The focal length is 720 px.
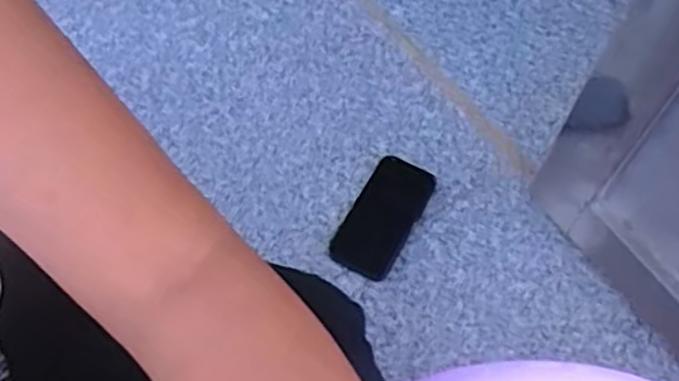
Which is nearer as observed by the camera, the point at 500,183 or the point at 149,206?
the point at 149,206

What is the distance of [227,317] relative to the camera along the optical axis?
0.313 meters

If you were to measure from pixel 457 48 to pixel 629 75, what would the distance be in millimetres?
237

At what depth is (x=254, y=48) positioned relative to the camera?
979mm

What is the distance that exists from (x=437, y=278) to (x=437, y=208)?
0.297ft

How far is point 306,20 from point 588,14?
398 mm

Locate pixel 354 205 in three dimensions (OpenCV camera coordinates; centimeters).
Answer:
(1.8, 1.8, 87.4)

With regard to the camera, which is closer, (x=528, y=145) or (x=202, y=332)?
(x=202, y=332)

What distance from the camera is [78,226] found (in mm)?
285

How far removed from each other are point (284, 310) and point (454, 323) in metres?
0.517

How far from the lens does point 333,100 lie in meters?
0.944

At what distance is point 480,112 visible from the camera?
0.937 m

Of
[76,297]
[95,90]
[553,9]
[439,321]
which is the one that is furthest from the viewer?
[553,9]

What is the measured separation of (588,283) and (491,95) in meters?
0.276

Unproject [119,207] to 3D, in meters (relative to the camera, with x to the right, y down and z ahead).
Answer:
(-0.088, 0.007, 0.293)

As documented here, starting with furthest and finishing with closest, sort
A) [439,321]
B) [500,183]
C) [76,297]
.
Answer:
[500,183] → [439,321] → [76,297]

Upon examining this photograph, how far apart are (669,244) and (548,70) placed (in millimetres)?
326

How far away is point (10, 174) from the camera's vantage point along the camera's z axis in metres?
0.269

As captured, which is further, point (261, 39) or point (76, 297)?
point (261, 39)

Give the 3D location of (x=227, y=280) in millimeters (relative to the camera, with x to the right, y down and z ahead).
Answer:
(-49, 40, 321)

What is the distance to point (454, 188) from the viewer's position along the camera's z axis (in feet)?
2.930

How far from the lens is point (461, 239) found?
0.858 m

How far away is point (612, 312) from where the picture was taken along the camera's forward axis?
2.687ft
